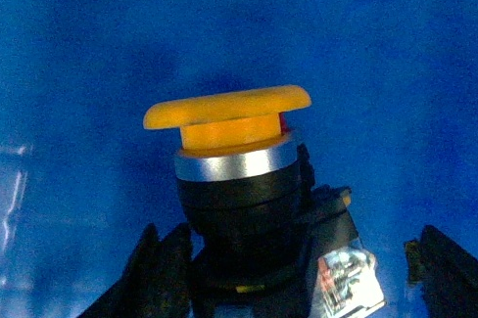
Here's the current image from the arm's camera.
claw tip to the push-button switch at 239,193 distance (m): 0.022
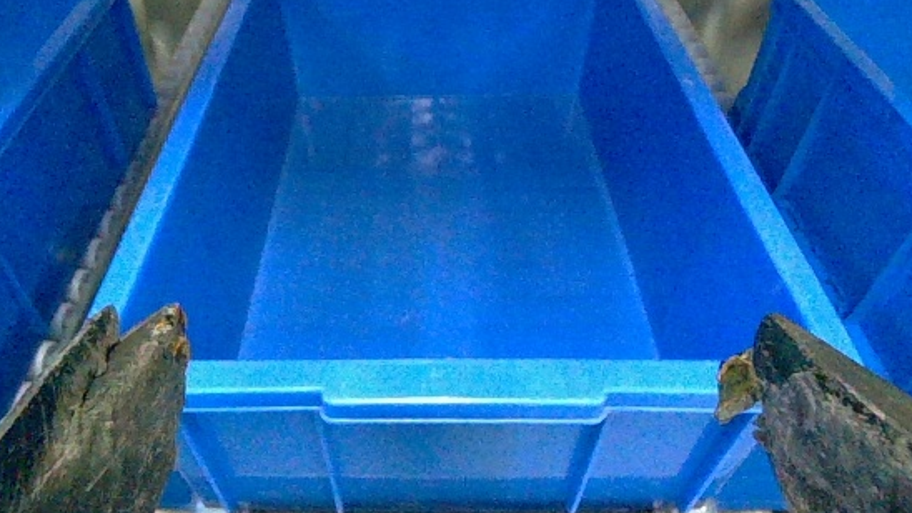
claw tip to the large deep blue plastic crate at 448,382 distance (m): 0.205
